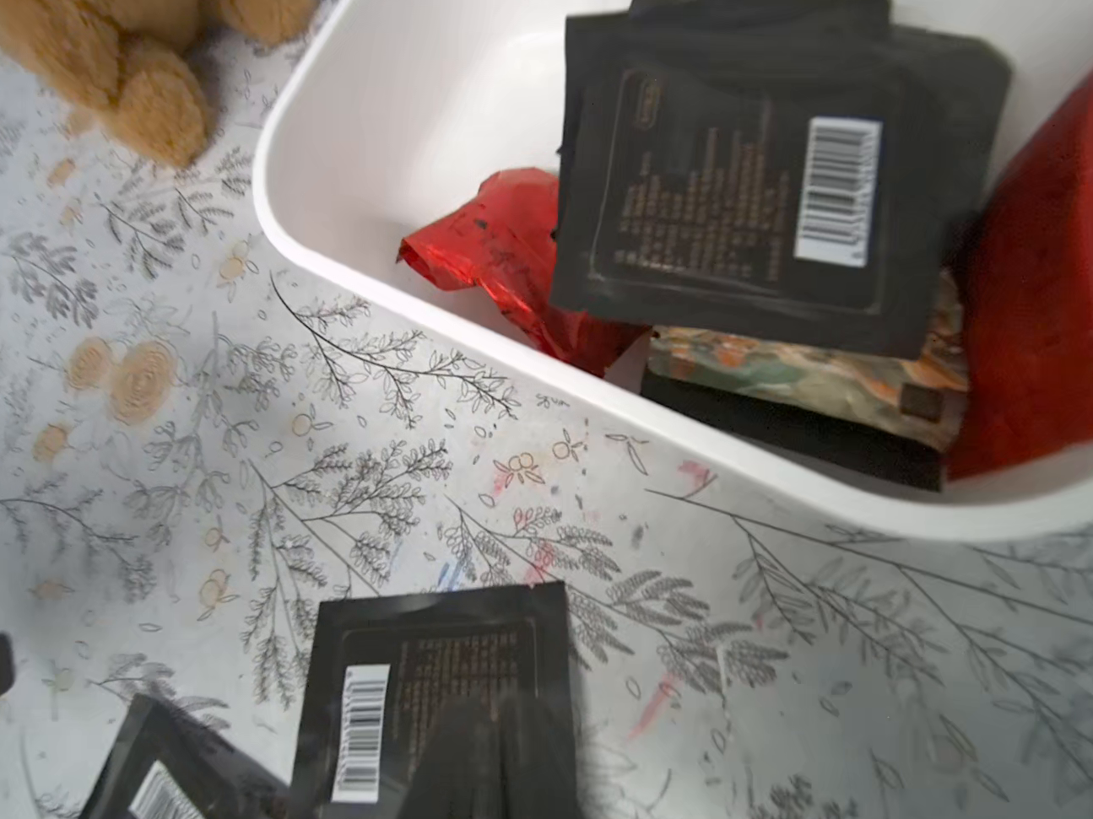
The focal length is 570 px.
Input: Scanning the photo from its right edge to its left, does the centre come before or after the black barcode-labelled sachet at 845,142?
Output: after
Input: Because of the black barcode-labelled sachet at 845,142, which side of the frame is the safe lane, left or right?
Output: left
